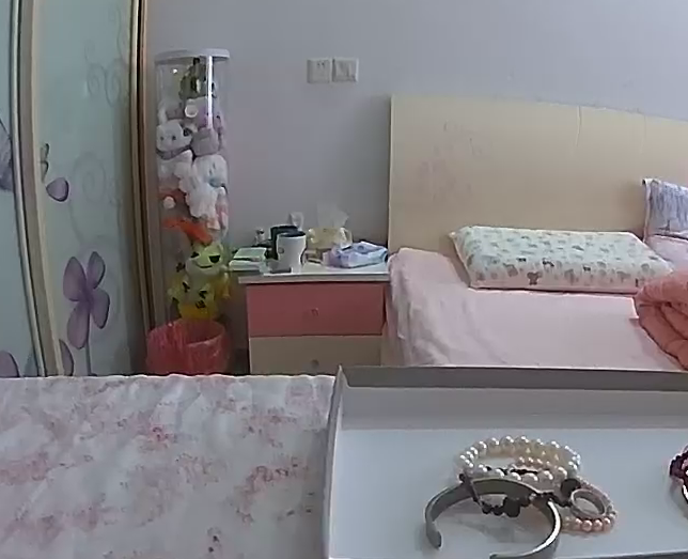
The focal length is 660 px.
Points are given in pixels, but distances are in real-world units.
If I drew a straight line from the spot at [355, 169] to the spot at [286, 394], how long would it be? Tell me briefly.
Looks like 1.90 m.
how much deeper in the frame is the spot at [355, 169] than the spot at [674, 543]
Tell me briefly.
2.03 m, approximately.
What depth does the camera see the spot at [515, 235] at? Answer in a sentence.
I'd say 2.13 m.
At what distance from the camera does the spot at [337, 239] appear? Answer in a sentence.
I'd say 2.23 m.
how far is the spot at [674, 543] from the spot at [119, 161] in real life
Tell me briefly.
Around 2.11 m, point to point.
I want to know how far the spot at [661, 207] is from the camera. Answer in a sentence.
I'd estimate 2.15 m.
What is the depth value of the spot at [286, 394]? Tell me briefly.
Around 0.48 m.
